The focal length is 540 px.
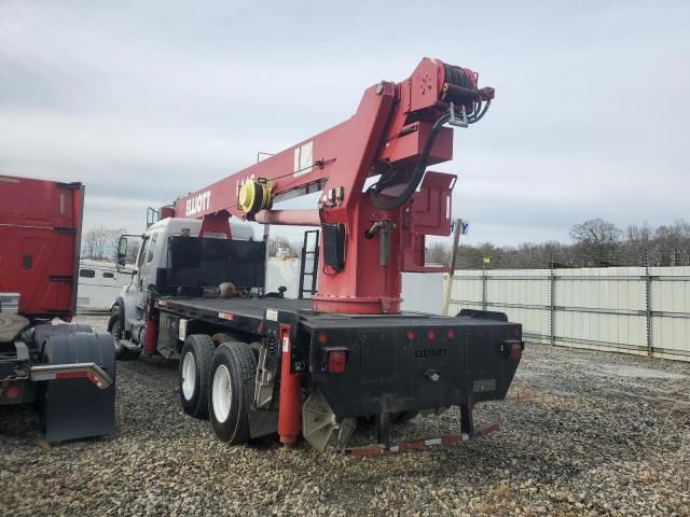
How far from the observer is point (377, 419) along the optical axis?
4469 millimetres

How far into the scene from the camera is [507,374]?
5.16 metres

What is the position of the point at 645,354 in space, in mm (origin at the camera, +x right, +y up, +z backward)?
(7884, -2534, -14250)

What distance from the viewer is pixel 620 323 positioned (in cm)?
1484

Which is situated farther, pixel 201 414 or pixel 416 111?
pixel 201 414

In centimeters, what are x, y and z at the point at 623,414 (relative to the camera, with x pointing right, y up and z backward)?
(379, -212, -737)

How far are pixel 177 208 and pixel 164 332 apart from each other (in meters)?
3.41

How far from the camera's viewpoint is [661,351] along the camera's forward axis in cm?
1395

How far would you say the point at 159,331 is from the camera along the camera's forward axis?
29.0 feet

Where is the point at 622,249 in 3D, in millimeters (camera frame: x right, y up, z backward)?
(18161, 599, -35500)

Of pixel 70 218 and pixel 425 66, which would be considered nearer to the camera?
pixel 425 66

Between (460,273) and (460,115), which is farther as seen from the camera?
(460,273)

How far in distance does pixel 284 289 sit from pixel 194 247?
68.3 inches

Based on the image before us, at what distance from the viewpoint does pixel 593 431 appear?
6.39 meters

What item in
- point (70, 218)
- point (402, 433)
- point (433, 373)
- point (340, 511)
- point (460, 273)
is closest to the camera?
point (340, 511)

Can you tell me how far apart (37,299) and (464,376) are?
5344mm

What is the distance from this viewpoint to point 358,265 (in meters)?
5.37

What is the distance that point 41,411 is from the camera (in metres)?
5.51

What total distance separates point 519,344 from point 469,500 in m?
1.59

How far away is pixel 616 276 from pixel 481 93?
12025mm

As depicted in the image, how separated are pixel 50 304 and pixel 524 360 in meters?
10.1

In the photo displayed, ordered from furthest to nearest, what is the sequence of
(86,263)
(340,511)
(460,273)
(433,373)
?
(86,263) > (460,273) > (433,373) > (340,511)

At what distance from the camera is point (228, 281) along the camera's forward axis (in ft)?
31.1
